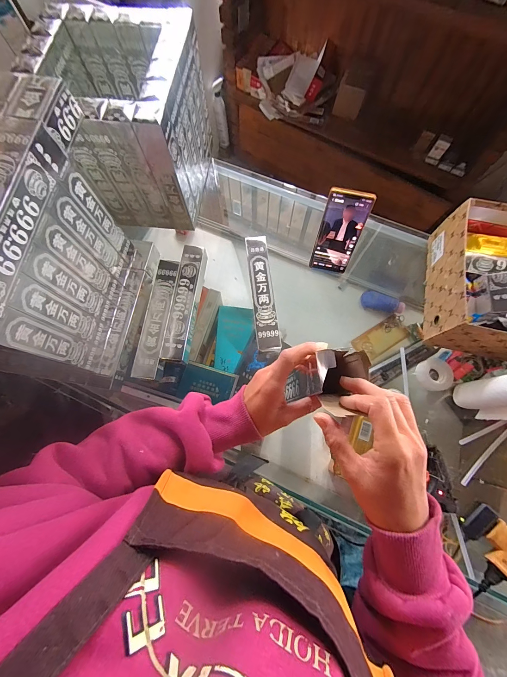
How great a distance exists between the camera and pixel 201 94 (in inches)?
20.14

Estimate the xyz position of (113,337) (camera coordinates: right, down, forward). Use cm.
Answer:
(-25.8, -0.2, 50.0)

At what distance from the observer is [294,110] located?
1.145 m

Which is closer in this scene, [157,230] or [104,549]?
[104,549]

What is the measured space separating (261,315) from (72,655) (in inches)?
16.59

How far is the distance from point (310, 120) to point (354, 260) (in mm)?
817

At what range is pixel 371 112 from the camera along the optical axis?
1.249 meters

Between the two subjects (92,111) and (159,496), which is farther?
(92,111)

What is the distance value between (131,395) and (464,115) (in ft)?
5.348

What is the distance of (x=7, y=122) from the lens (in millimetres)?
269

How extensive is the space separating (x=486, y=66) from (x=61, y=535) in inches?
67.15

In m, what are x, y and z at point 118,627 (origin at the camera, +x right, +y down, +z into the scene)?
(-0.079, 0.169, 0.159)

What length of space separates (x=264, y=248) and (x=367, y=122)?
1.247m

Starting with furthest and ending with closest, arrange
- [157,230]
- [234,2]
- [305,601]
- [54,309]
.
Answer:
[234,2] → [157,230] → [54,309] → [305,601]

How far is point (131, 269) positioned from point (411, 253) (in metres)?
0.674

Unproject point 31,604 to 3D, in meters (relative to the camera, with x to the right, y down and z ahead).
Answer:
(-0.123, 0.147, 0.150)

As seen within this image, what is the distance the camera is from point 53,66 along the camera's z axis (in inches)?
17.00

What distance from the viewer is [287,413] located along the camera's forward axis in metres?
0.306

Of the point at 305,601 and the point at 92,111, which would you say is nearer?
the point at 305,601

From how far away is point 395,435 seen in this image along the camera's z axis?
22.7 cm

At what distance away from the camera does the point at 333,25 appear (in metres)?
1.072

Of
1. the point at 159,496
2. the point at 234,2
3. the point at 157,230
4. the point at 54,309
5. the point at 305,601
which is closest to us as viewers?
the point at 305,601

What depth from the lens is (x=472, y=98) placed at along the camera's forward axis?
107.6 centimetres
